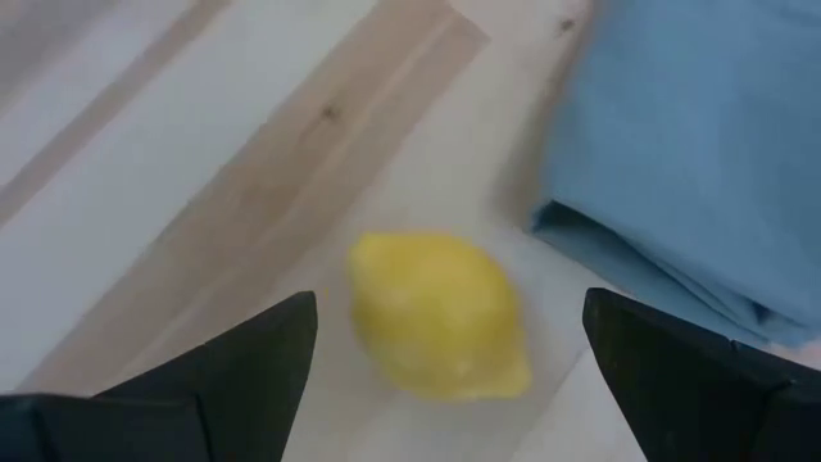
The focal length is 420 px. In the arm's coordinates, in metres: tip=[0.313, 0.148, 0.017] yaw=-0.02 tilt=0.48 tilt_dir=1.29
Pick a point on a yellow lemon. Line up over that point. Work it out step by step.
Yellow lemon: at (440, 315)
Where the gripper would land: (443, 301)
Gap right in the picture ≈ -0.001 m
Gap up in the picture ≈ -0.004 m
Picture right, in the arm's axes = (cos(yaw), sin(yaw)) = (cos(-0.02), sin(-0.02)) = (1.000, -0.020)
Picture up, in the arm's axes = (-sin(yaw), cos(yaw)) = (0.020, 1.000)
Move = gap right × picture right + gap up × picture up = -0.001 × (1.000, -0.020) + (-0.004) × (0.020, 1.000) = (-0.001, -0.004) m
Goal = tip + move = (0.313, 0.148) + (-0.001, -0.004) = (0.312, 0.144) m
Length of the move = √((-0.001)² + (-0.004)²) = 0.004 m
Lined up already (within 0.02 m)? 0.004 < 0.02, so yes
